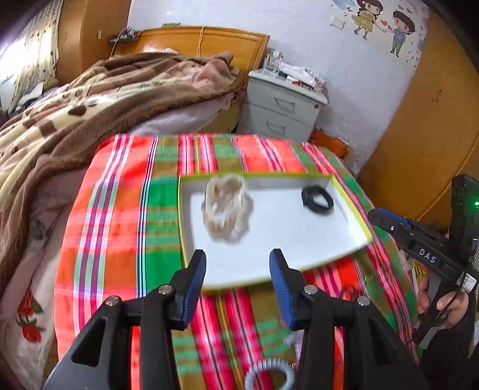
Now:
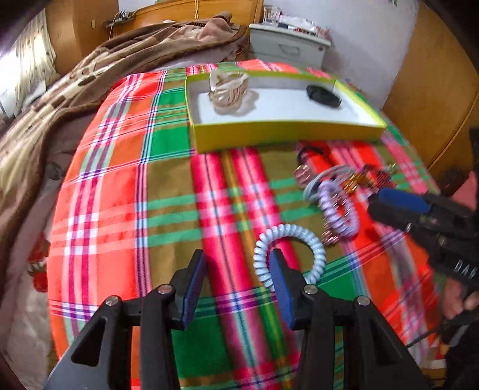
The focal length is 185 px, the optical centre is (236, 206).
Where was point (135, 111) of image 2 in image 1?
[123, 206]
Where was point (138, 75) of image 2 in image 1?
[126, 138]
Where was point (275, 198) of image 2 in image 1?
[258, 340]
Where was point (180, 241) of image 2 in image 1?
[185, 373]
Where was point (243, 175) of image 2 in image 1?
[233, 321]
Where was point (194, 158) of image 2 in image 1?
hidden
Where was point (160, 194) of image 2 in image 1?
hidden
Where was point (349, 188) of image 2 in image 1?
hidden
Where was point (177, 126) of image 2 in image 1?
[169, 249]
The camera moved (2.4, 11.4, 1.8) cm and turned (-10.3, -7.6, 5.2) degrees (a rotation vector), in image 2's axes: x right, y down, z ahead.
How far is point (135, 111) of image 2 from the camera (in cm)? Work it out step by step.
Same point in image 1: (123, 206)
Lens distortion: too large to triangulate
Estimated depth: about 21.9 cm
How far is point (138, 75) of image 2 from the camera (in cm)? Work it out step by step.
Same point in image 1: (126, 138)
Lens distortion: too large to triangulate
Estimated depth: about 28.0 cm
